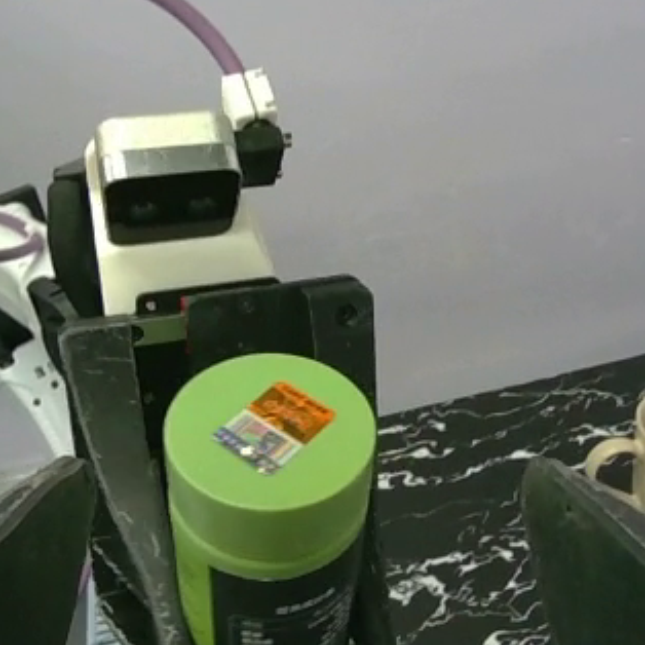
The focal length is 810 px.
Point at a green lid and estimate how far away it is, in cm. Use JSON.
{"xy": [270, 514], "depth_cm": 16.7}
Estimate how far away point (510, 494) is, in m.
0.769
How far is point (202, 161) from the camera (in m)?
0.250
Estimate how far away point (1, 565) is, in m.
0.101
